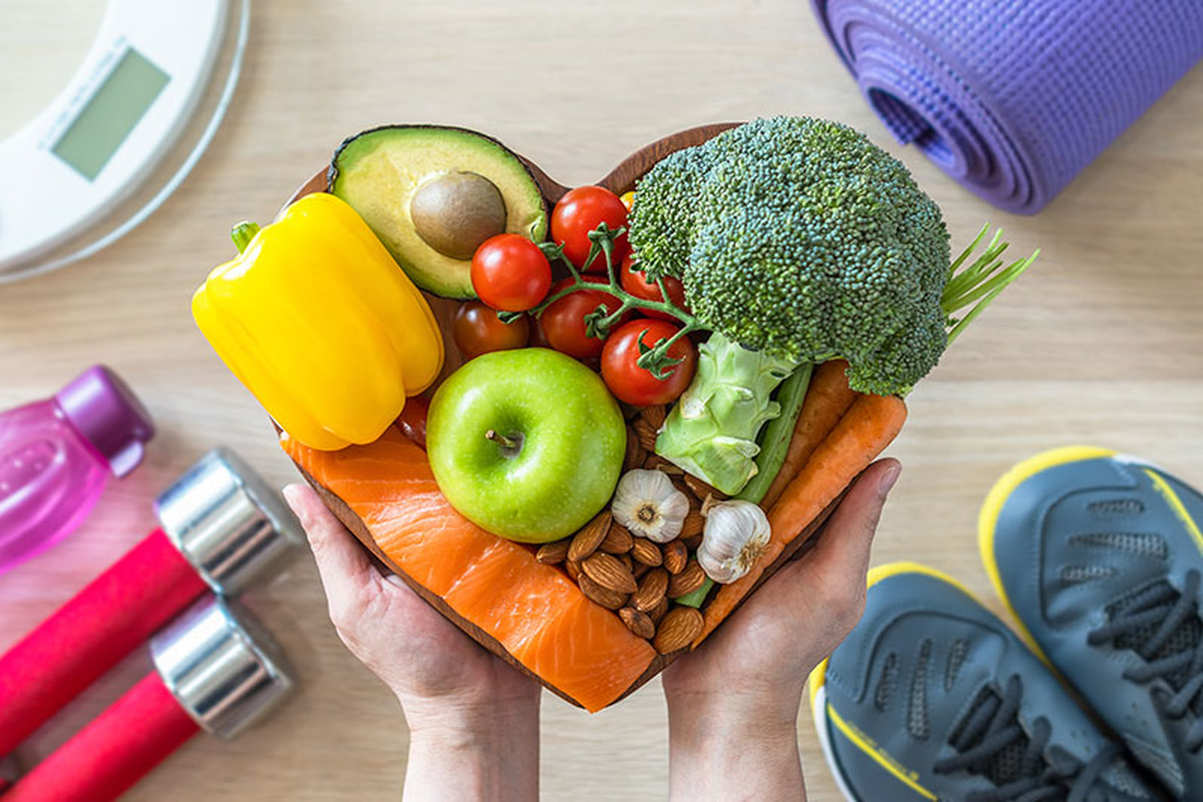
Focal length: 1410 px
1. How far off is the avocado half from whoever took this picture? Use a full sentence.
The avocado half is at a depth of 571 mm.
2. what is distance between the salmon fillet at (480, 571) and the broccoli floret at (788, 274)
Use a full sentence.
Going straight from the salmon fillet at (480, 571) to the broccoli floret at (788, 274) covers 173 mm.
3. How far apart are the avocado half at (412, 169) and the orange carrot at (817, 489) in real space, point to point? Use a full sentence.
The vector from the avocado half at (412, 169) to the orange carrot at (817, 489) has a length of 210 mm.
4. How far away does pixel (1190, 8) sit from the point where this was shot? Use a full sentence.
Seen from the camera, pixel (1190, 8) lies at a depth of 649 mm.
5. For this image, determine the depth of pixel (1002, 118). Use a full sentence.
Along the camera's viewing axis, pixel (1002, 118) is 640 mm out.
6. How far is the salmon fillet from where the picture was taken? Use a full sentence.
Seen from the camera, the salmon fillet lies at a depth of 567 mm.
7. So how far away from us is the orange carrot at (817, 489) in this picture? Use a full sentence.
The image puts the orange carrot at (817, 489) at a depth of 574 mm.
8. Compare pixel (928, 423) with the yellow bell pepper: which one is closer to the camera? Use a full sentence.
Checking pixel (928, 423) against the yellow bell pepper, the one with less depth is the yellow bell pepper.
